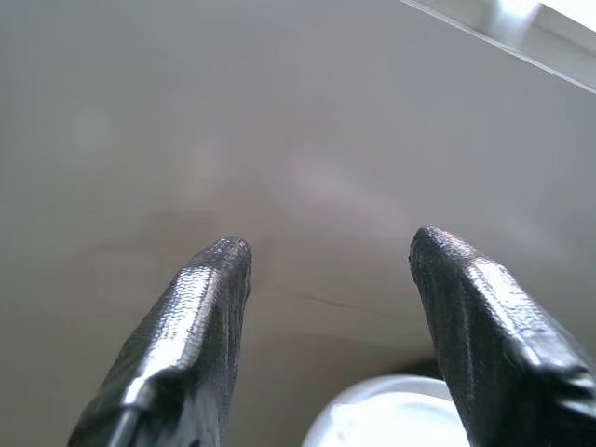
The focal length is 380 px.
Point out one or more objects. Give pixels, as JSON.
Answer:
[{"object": "plate", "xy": [373, 419]}]

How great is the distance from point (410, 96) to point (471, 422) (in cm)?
21.5

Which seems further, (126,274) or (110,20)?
(126,274)

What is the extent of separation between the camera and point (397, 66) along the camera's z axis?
23.9cm

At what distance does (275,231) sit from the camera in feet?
0.95

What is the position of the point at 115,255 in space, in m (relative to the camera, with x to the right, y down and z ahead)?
(-0.131, 0.026, 0.278)

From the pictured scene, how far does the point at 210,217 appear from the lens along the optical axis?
27.5 cm

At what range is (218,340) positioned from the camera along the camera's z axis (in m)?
0.07

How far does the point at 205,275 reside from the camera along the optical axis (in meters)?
0.07

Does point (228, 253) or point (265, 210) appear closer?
point (228, 253)

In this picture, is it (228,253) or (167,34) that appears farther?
(167,34)

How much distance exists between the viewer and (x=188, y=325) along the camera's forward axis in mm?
64

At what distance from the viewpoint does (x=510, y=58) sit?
0.811 feet

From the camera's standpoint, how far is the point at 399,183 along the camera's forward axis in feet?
0.91

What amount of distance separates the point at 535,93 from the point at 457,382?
249 millimetres

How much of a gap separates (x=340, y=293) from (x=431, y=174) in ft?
0.39

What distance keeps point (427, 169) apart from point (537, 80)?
8.8cm

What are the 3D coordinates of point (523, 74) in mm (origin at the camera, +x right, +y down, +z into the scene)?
(146, -94, 252)
